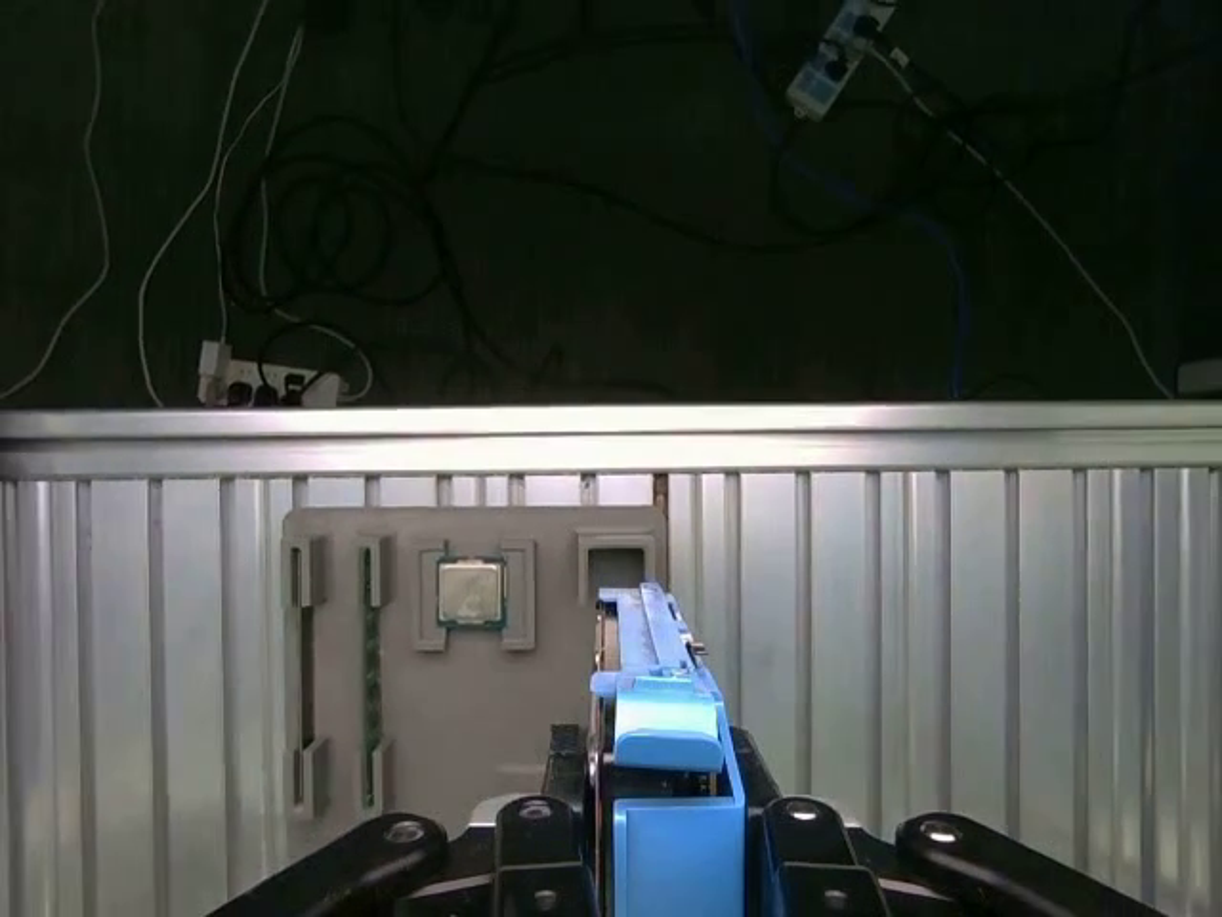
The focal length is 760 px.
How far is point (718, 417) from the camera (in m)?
0.419
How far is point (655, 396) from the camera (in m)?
1.256
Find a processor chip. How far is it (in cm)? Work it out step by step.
Pixel: (472, 581)
Edges: (471, 558), (471, 627)
Size in pixels = 627 − 558 = 69 px
Actual size ≈ 3.6 cm
Depth = focal length × actual size ÷ size in pixels = 760 × 3.6 ÷ 69 = 39.7 cm
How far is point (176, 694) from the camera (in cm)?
41.2
